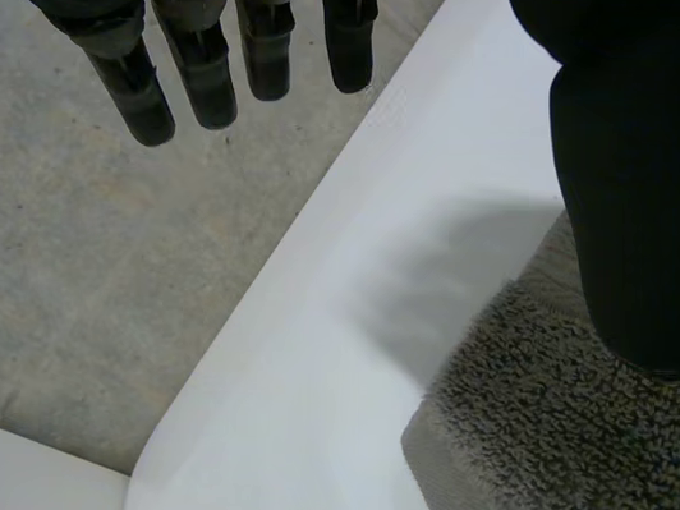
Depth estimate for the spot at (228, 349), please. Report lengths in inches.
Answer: 18.6 inches.
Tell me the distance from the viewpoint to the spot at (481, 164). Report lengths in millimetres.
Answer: 259 millimetres.
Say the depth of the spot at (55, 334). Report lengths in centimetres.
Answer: 50.3 centimetres.
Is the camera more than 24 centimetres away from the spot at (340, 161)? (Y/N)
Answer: Y.
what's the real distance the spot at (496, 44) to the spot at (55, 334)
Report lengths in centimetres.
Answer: 47.4 centimetres.
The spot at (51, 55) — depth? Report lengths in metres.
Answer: 0.457 metres.
